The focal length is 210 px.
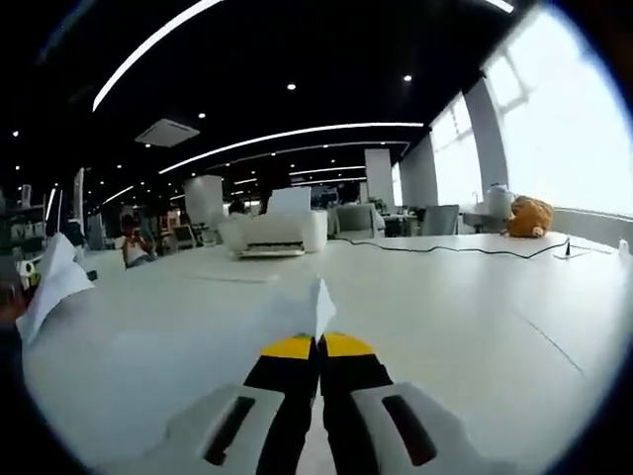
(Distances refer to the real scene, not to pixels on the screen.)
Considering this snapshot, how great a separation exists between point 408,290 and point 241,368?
0.968 ft

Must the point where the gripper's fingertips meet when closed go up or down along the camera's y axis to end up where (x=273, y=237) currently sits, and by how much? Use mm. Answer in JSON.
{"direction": "up", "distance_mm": 66}

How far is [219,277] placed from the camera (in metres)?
0.50

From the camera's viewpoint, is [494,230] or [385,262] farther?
[494,230]

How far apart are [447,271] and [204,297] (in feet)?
1.73

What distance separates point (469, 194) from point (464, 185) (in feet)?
0.67

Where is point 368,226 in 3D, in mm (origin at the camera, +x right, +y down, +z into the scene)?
(533, -152, 2116)

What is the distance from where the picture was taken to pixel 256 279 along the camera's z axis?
0.48m

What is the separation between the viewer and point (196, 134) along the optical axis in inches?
107.57

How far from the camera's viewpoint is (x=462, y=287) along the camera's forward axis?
0.31 meters

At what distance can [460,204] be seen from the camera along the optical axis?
284.8cm

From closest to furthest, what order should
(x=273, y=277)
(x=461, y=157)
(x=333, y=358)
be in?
(x=333, y=358) → (x=273, y=277) → (x=461, y=157)

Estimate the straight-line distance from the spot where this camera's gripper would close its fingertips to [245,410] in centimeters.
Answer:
8.8

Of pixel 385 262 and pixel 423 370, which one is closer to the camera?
pixel 423 370

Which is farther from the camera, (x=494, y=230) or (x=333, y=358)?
(x=494, y=230)

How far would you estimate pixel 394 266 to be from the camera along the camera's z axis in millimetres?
495

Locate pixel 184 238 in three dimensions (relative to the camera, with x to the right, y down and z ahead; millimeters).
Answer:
(-2390, -33, 3226)

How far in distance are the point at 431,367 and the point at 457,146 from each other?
3.74 m

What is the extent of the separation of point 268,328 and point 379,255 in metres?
0.45

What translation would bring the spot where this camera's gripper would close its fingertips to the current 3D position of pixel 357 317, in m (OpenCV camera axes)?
(0.045, 0.051, 0.146)

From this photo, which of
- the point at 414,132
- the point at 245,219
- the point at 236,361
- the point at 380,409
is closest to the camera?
the point at 380,409

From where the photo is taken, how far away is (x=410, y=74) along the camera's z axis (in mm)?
1825

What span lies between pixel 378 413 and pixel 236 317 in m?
0.29

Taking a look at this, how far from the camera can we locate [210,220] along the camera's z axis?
16.897ft

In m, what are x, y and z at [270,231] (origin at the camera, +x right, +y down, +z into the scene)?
(-0.176, -0.037, 0.780)

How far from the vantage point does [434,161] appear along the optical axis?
3693mm

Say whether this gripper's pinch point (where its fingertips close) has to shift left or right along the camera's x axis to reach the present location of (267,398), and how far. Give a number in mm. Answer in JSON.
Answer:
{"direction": "left", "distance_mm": 27}
